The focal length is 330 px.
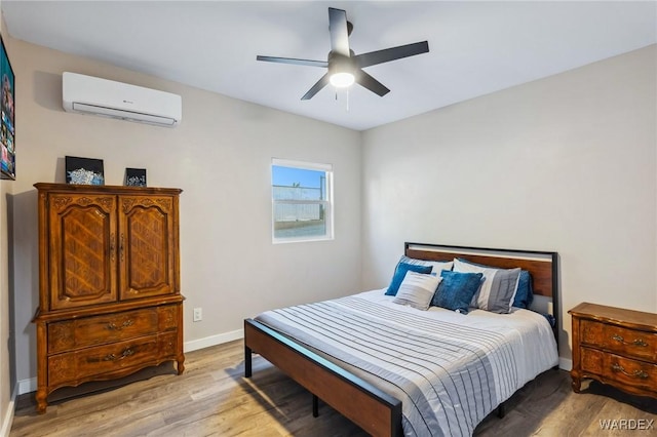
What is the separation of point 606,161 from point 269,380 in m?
3.39

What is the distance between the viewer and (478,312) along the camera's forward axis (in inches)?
116

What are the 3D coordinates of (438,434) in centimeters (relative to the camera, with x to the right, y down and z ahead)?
(56, 109, 167)

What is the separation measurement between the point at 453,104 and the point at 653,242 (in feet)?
7.35

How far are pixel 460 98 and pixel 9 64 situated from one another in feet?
12.9

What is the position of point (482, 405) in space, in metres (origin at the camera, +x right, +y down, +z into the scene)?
(0.92, 1.11, 1.96)

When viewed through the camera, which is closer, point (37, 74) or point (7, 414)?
point (7, 414)

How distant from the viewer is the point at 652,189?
255cm

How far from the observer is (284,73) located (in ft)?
10.0

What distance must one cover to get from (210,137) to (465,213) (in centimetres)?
293

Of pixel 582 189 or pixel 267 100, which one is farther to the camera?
pixel 267 100

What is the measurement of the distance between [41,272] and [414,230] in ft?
12.1

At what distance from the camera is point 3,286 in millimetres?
2225

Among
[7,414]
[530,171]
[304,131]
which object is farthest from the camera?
[304,131]

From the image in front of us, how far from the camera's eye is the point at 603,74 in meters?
2.78

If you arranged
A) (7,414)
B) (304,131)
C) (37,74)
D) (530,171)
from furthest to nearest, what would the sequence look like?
(304,131) → (530,171) → (37,74) → (7,414)

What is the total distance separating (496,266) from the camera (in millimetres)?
3393

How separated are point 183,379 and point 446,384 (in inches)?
87.0

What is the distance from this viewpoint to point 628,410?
2.33 metres

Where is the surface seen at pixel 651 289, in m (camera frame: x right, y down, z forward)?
(2.49, 0.55, 2.55)

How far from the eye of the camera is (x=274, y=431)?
2146 mm

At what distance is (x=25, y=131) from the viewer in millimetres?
2588

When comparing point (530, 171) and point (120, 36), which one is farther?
point (530, 171)
